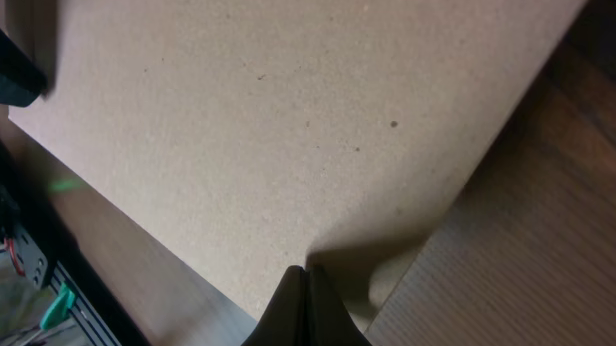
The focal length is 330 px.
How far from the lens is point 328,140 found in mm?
90

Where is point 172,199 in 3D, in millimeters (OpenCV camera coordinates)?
(-50, 10, 118)

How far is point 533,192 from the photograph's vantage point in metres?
0.155

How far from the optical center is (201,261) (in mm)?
116

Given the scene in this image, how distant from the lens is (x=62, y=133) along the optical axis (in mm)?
139

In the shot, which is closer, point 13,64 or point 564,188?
point 13,64

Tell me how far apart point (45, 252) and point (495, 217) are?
1.417 feet

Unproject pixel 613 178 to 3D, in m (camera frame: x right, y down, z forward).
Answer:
(0.131, 0.002, 0.141)

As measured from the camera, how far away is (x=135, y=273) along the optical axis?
325 millimetres

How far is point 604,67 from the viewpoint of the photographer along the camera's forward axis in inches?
5.28

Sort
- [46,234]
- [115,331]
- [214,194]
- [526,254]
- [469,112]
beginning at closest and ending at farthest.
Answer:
[469,112]
[214,194]
[526,254]
[115,331]
[46,234]

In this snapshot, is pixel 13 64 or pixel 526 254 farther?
pixel 526 254

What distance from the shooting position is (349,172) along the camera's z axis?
0.089 metres

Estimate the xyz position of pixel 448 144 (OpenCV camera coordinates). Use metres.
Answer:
(0.034, -0.007, 0.079)

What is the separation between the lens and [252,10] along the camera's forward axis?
9.3 cm

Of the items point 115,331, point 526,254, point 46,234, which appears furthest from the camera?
point 46,234

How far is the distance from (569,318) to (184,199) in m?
0.189

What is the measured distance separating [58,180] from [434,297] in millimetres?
392

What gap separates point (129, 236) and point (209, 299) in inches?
4.21

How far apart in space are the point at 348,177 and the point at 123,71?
92 mm

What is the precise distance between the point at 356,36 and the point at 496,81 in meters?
0.035

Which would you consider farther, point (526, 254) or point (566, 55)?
point (526, 254)

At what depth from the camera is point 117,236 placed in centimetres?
32.5
